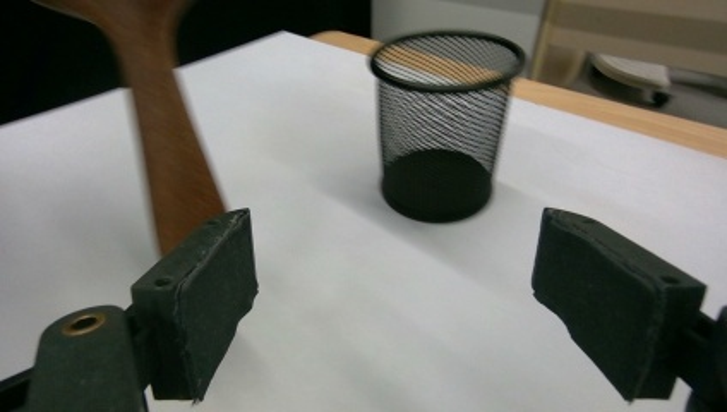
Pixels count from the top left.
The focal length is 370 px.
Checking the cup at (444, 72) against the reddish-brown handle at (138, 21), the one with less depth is the reddish-brown handle.
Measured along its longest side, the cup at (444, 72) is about 12.5 centimeters.
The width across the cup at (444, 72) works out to 7.3 centimeters.
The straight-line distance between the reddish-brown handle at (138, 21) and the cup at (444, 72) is 19.0 centimeters.
